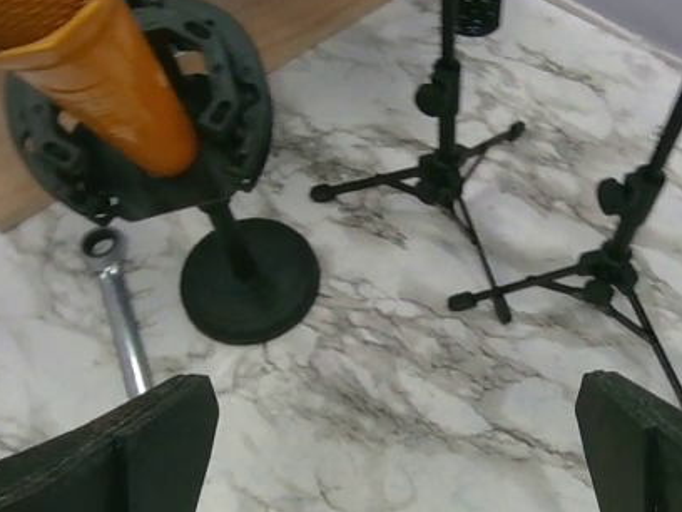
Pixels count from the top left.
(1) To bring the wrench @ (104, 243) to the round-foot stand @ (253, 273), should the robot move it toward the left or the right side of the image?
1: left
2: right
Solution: 2
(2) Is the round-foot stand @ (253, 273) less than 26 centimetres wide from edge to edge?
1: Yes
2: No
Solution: 1
